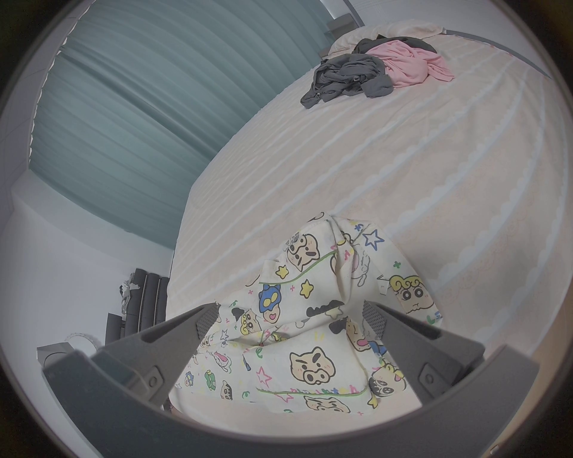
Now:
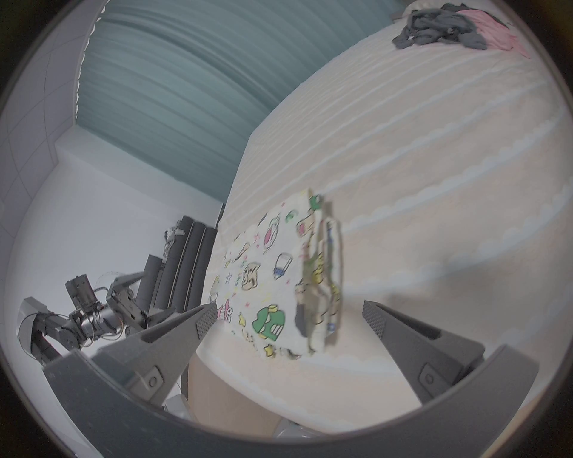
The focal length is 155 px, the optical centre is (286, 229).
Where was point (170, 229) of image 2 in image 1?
[124, 284]
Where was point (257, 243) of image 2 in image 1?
hidden
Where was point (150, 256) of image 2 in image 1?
[110, 315]
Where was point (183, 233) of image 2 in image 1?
[137, 287]
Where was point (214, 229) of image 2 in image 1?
[168, 278]
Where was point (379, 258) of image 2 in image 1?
[253, 339]
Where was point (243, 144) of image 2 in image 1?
[187, 192]
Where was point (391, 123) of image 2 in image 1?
[271, 221]
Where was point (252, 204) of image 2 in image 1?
[189, 277]
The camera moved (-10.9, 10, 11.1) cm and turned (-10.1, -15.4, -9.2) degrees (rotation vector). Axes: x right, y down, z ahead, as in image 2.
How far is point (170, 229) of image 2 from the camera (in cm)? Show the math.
Match in image 1: (124, 284)
Lens distortion: too large to triangulate
Estimated depth ≈ 177.3 cm
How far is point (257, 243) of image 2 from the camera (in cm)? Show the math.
Match in image 1: hidden, so can't triangulate
Estimated depth ≈ 27.0 cm
